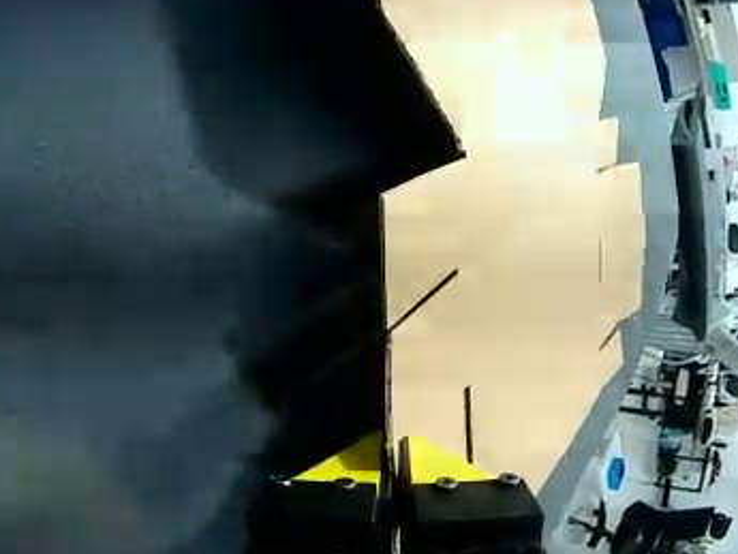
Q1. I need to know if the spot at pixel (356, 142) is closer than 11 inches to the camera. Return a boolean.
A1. true

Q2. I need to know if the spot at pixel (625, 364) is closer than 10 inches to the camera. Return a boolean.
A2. false

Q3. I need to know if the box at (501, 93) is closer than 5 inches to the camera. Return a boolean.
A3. false

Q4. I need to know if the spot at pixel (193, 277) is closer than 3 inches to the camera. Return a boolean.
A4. false

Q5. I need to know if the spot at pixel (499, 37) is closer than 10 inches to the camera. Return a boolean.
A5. true

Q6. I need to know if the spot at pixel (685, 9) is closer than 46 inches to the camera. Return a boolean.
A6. false

